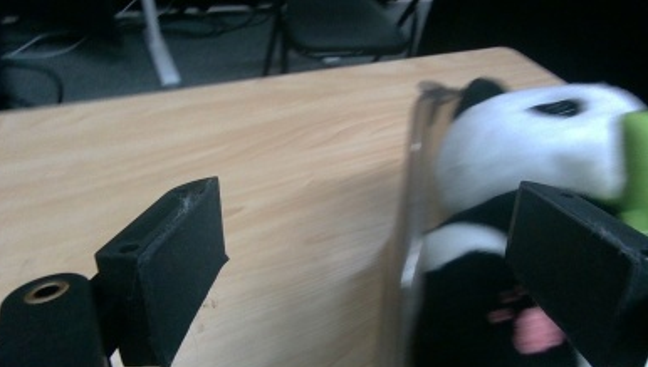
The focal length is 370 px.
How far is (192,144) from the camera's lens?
366mm

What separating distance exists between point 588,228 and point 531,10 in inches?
57.73

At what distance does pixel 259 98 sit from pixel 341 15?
817 millimetres

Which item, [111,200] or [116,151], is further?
[116,151]

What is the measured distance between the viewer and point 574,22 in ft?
3.70

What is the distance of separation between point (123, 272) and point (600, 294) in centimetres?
8.9

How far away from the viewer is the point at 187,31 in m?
1.85

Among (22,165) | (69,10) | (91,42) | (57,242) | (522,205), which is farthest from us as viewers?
(91,42)

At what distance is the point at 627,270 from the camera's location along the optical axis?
0.207 feet

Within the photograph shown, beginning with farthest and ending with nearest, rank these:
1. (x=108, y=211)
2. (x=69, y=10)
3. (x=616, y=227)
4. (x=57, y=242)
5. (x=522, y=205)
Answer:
(x=69, y=10) > (x=108, y=211) > (x=57, y=242) > (x=522, y=205) > (x=616, y=227)

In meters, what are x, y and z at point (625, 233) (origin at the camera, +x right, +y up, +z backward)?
(0.059, -0.010, -0.069)

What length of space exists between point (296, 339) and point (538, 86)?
1.768 feet

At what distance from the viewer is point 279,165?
1.192 feet

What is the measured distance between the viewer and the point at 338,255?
29.8 cm

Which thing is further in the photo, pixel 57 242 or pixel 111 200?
pixel 111 200

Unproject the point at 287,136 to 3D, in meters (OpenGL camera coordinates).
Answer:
(-0.039, 0.051, -0.396)

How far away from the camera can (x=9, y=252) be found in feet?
0.87

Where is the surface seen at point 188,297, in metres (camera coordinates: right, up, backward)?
(-0.030, -0.025, -0.081)

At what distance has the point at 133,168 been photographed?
33.5 centimetres

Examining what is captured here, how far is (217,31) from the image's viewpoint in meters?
1.88

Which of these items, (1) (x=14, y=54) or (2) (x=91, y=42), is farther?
(2) (x=91, y=42)

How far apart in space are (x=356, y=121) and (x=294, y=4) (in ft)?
2.84

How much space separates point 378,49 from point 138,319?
1084mm
